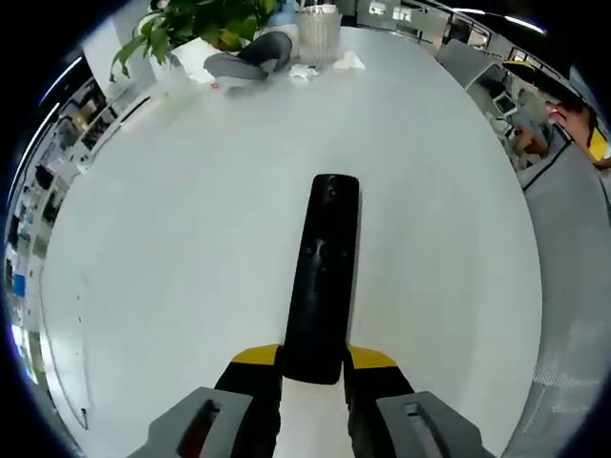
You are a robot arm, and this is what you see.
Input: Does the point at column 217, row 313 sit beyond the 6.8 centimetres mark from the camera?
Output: yes
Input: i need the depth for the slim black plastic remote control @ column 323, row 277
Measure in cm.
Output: That's 12.0 centimetres.
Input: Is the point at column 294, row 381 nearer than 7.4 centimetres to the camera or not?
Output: no
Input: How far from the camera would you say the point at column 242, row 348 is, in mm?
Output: It's about 127 millimetres away.
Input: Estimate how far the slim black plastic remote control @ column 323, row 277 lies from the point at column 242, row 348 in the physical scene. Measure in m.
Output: Looks like 0.081 metres.
